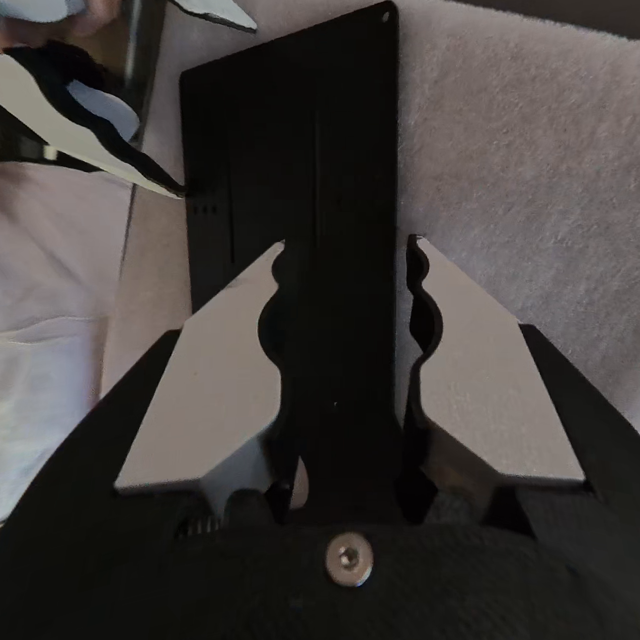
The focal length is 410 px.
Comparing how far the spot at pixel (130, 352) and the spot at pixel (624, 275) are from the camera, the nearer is the spot at pixel (624, 275).
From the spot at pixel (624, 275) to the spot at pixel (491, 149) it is 5.6 cm.
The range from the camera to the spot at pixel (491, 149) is 12.3 cm.
